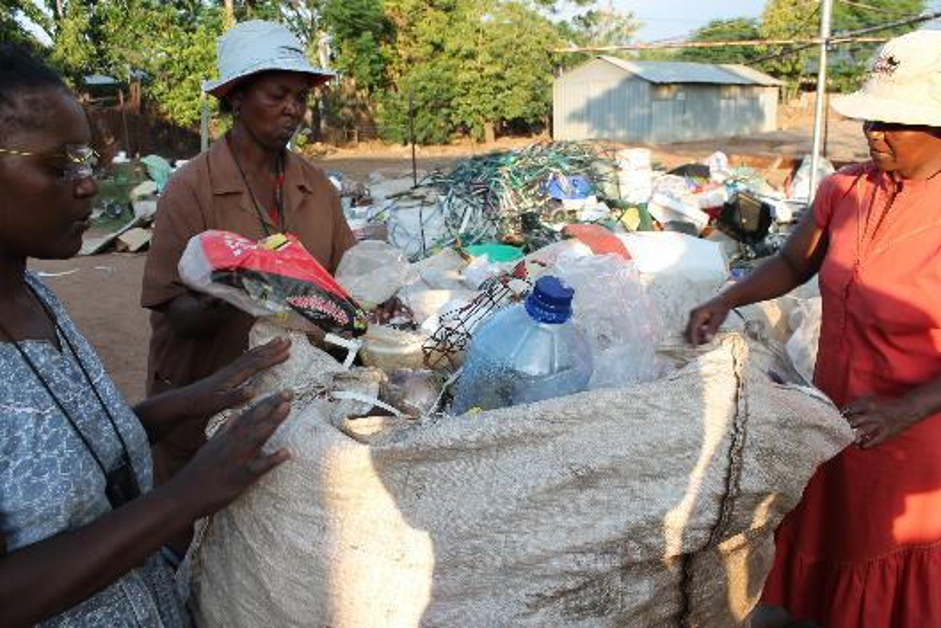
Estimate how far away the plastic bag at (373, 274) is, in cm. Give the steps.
Edges: (349, 295), (398, 248)
Physical span ~ 14.9 cm
Apparent span = sqrt((398 - 349)**2 + (295 - 248)**2) = 68 px
Focal length ~ 780 px
Distance = focal length * physical span / apparent span = 780 * 14.9 / 68 = 170.9 cm
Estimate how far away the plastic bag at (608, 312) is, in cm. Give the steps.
Edges: (589, 251), (630, 384)
Physical span ~ 27.3 cm
Apparent span = sqrt((630 - 589)**2 + (384 - 251)**2) = 139 px
Distance = focal length * physical span / apparent span = 780 * 27.3 / 139 = 153.2 cm
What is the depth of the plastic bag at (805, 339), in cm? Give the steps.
Edges: (817, 296), (804, 379)
Physical span ~ 30.6 cm
Apparent span = sqrt((817 - 804)**2 + (379 - 296)**2) = 84 px
Distance = focal length * physical span / apparent span = 780 * 30.6 / 84 = 284.1 cm
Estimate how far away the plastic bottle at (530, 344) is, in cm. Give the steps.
Edges: (460, 369), (593, 369)
Physical span ~ 22.3 cm
Apparent span = 593 - 460 = 133 px
Distance = focal length * physical span / apparent span = 780 * 22.3 / 133 = 130.8 cm
